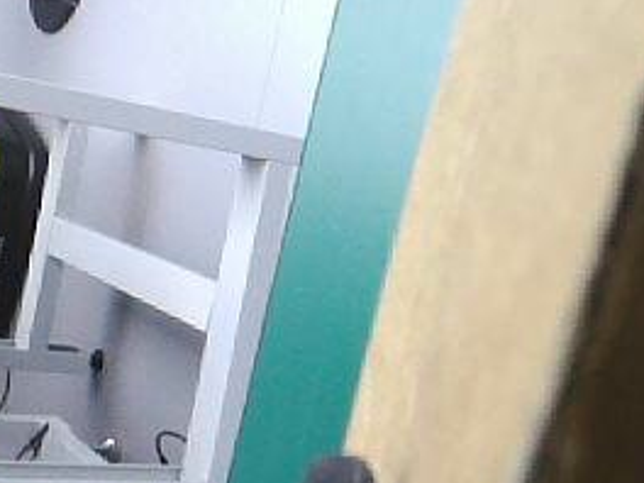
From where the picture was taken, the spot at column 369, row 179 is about 0.4 m away.
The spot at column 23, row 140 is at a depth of 2.5 m.
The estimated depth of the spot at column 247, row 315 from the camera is 1.6 m.
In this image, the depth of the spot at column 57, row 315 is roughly 2.5 m.
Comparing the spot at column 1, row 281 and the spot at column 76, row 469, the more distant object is the spot at column 1, row 281.
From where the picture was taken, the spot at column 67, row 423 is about 2.3 m away.
